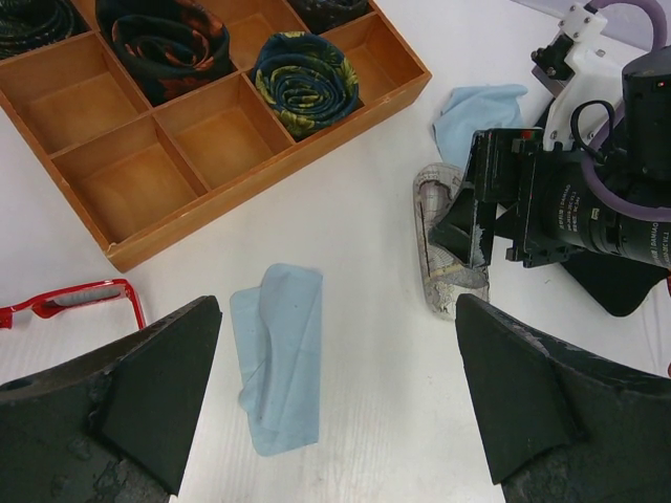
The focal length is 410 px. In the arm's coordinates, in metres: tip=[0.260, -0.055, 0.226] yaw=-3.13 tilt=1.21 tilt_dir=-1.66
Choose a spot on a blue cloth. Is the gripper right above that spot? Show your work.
Blue cloth: pixel (276, 316)
Spot straight below the gripper: (271, 351)
Offset right in the picture ≈ 0.002 m
Offset up in the picture ≈ 0.029 m
Picture right, in the arm's axes = (cos(yaw), sin(yaw)) = (cos(-3.13), sin(-3.13)) = (-1.000, -0.012)
Picture up, in the arm's axes = (-sin(yaw), cos(yaw)) = (0.012, -1.000)
Move = offset right * picture right + offset up * picture up = 0.002 * (-1.000, -0.012) + 0.029 * (0.012, -1.000) = (-0.002, -0.029) m
Goal = tip + move = (0.260, -0.055) + (-0.002, -0.029) = (0.258, -0.084) m
Length of the move = sqrt((-0.002)^2 + (-0.029)^2) = 0.029 m
Lined up (within 0.02 m)? 0.029 >= 0.02, so no
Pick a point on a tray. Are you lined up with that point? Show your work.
Tray: pixel (145, 172)
Spot straight below the gripper: (271, 351)
Offset right in the picture ≈ -0.117 m
Offset up in the picture ≈ 0.148 m
Picture right, in the arm's axes = (cos(yaw), sin(yaw)) = (cos(-3.13), sin(-3.13)) = (-1.000, -0.012)
Picture up, in the arm's axes = (-sin(yaw), cos(yaw)) = (0.012, -1.000)
Move = offset right * picture right + offset up * picture up = -0.117 * (-1.000, -0.012) + 0.148 * (0.012, -1.000) = (0.119, -0.147) m
Goal = tip + move = (0.260, -0.055) + (0.119, -0.147) = (0.379, -0.202) m
Length of the move = sqrt(0.119^2 + (-0.147)^2) = 0.189 m
Lined up (within 0.02 m)? 0.189 >= 0.02, so no
